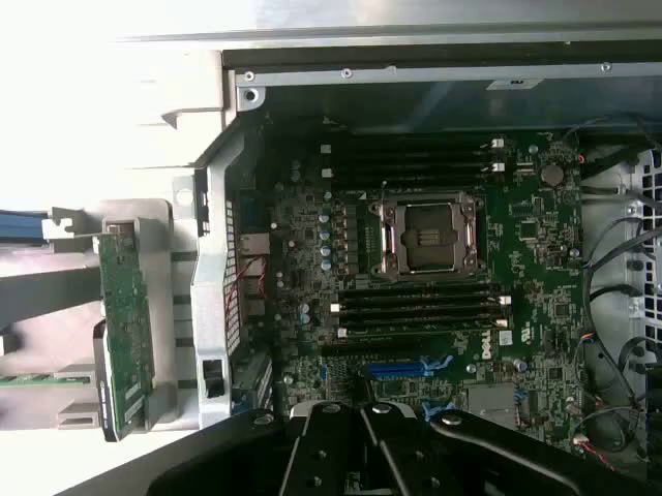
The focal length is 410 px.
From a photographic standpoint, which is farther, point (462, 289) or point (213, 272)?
point (462, 289)

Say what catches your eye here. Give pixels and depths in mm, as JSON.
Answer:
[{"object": "motherboard", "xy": [434, 311], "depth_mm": 360}, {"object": "gpu", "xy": [124, 319], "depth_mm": 314}]

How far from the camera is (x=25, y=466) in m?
0.375

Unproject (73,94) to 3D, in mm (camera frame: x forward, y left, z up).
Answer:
(369, 235, 145)

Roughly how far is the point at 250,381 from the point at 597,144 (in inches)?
14.60

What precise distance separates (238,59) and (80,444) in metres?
0.375

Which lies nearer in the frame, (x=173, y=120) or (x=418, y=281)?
(x=173, y=120)

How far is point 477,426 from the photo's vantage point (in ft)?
0.322

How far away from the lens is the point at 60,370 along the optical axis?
354 mm

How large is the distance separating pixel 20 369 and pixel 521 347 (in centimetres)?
45.7

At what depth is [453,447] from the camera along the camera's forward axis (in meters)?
0.096

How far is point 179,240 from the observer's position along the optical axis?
375 mm

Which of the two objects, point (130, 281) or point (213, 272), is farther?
point (130, 281)

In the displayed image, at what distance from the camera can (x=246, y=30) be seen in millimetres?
370

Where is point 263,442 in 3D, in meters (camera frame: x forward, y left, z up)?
(0.095, 0.016, -0.044)

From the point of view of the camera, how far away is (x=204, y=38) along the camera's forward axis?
37.0cm

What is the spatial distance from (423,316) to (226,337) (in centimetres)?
20.4

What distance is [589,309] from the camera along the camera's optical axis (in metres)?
0.365
